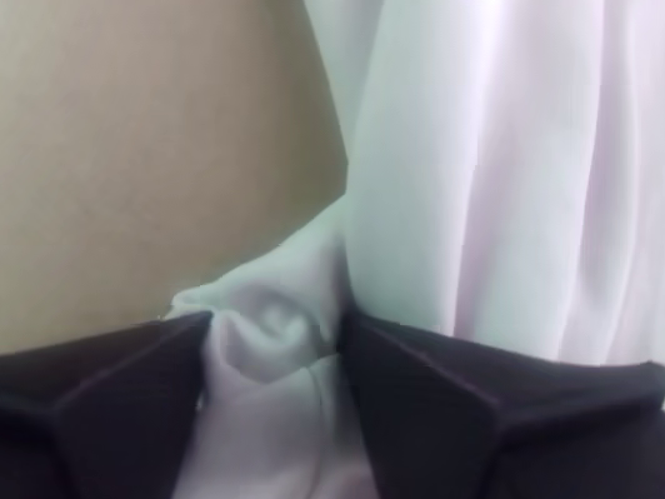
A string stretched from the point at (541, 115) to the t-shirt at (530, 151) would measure 1.0 cm.
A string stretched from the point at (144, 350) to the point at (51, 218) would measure 6.9 cm.
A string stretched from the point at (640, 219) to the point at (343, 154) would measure 9.1 cm.
